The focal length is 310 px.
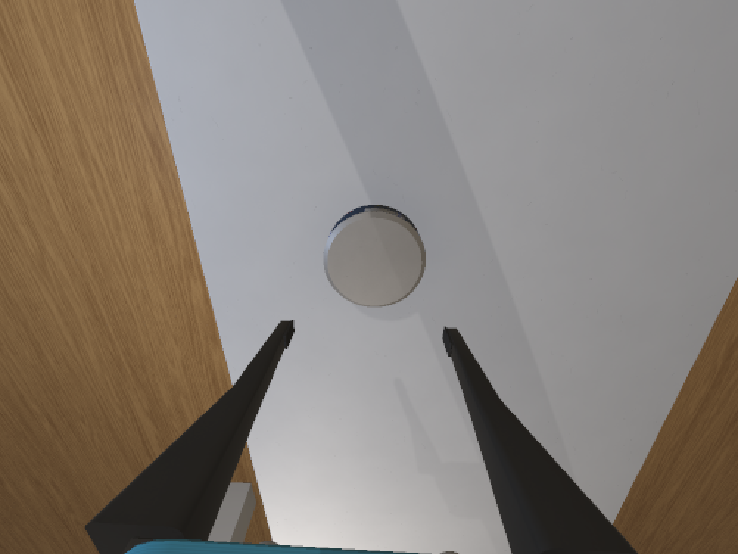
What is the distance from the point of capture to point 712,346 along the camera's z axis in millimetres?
1172

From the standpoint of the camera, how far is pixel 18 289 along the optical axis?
44.42 inches

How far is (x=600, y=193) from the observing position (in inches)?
10.28

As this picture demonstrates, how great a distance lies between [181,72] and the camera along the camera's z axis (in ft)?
0.756

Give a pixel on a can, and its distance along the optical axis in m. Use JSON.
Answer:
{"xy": [374, 257], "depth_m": 0.250}

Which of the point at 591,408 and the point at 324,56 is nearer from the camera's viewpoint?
the point at 324,56

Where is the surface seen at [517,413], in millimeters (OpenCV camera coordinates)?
(172, 159, 363)

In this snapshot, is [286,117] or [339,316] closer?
[286,117]

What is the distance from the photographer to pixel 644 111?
0.236 m

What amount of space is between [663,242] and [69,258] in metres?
1.537

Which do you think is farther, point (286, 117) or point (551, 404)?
point (551, 404)

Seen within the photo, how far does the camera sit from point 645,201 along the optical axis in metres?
0.263

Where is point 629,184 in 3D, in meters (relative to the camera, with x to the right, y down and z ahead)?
(0.214, -0.076, 0.258)

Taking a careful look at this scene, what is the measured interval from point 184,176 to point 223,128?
54mm

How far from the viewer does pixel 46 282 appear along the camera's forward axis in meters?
1.114

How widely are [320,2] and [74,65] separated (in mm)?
1074

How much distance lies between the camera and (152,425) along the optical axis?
140.2 centimetres

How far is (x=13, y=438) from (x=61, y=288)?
0.987 metres
